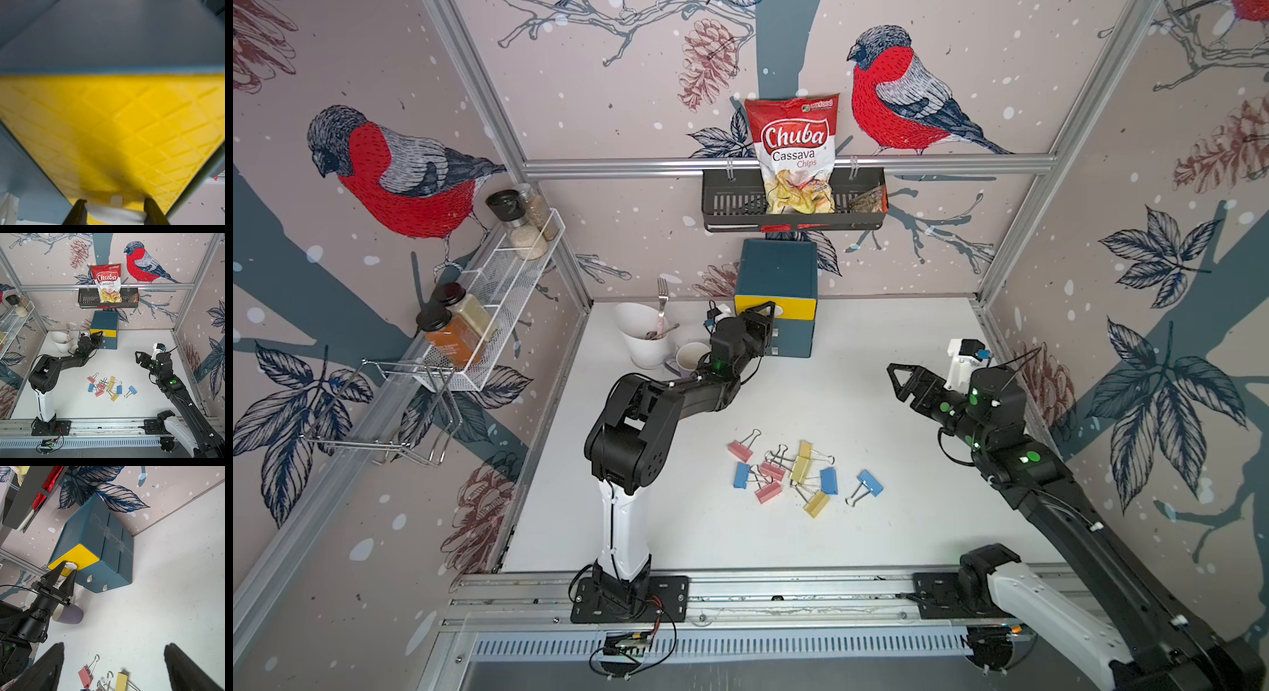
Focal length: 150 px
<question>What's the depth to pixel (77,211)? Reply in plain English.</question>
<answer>That's 3.1 in.</answer>
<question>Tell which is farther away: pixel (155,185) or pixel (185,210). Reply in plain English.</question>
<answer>It's pixel (185,210).</answer>
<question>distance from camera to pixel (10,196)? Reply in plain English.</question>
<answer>It's roughly 4.2 in from the lens.</answer>
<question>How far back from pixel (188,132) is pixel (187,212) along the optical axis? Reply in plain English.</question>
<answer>Around 23.0 in deeper.</answer>
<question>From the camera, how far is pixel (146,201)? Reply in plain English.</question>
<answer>Its depth is about 3.4 in.</answer>
